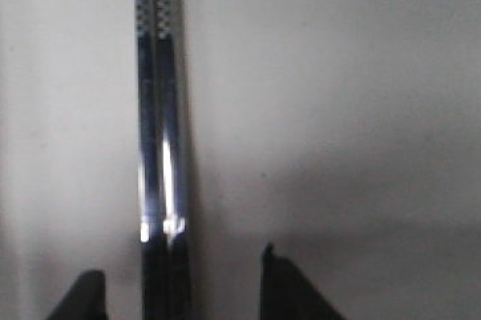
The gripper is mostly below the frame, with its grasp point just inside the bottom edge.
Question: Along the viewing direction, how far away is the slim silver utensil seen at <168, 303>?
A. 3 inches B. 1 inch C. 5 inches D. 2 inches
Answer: C.

